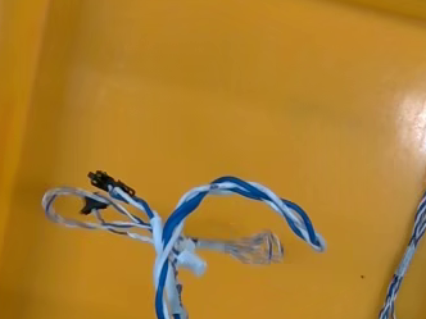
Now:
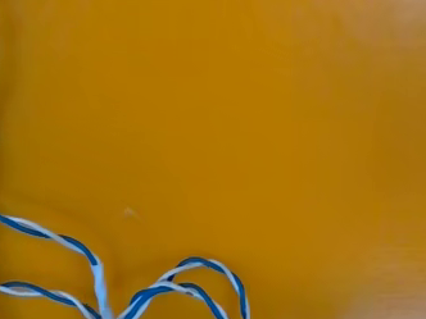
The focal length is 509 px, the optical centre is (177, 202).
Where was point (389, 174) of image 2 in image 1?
[327, 237]
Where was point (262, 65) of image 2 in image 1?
[292, 185]
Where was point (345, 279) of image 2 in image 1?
[303, 275]
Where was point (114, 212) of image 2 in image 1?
[226, 222]
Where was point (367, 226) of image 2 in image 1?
[316, 255]
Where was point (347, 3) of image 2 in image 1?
[324, 173]
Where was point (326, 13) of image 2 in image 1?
[317, 175]
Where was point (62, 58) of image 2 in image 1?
[227, 164]
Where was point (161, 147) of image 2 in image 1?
[249, 203]
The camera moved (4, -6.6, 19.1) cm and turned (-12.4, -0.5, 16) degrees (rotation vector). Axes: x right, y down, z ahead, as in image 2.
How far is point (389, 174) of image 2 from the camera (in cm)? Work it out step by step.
In image 1: (327, 237)
Lens distortion: small
With the camera's turn undone = (327, 237) rotated by (12.4, 0.5, -16) degrees = (323, 83)
Parallax in y = 83 - 174 = -91 px
Pixels from centre = 83 - 202 = -119 px
Depth = (focal length * move down - pixels from centre * move ahead) / parallax = (509 * (-6.6) - (-119) * 19.1) / (-91) = (-3359.4 - (-2272.9)) / (-91) = -1086.5 / (-91) = 11.9 cm
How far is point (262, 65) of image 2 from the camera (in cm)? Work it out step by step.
In image 1: (292, 185)
Lens distortion: small
With the camera's turn undone = (292, 185) rotated by (12.4, 0.5, -16) degrees = (276, 40)
Parallax in y = 40 - 65 = -25 px
Pixels from centre = 40 - 202 = -162 px
Depth = (focal length * move down - pixels from centre * move ahead) / parallax = (509 * (-6.6) - (-162) * 19.1) / (-25) = (-3359.4 - (-3094.2)) / (-25) = -265.2 / (-25) = 10.6 cm
